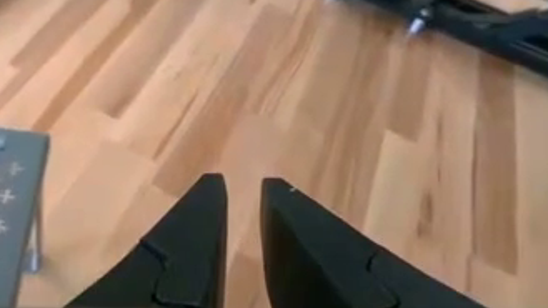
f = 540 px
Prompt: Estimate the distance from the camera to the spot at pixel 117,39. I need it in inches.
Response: 20.1 in

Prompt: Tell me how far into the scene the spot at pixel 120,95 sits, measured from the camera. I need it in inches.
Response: 18.5 in

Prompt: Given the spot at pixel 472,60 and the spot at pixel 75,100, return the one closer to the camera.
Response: the spot at pixel 75,100

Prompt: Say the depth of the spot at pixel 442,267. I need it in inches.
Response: 18.4 in

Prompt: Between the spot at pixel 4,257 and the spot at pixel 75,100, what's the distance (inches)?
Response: 10.1 in

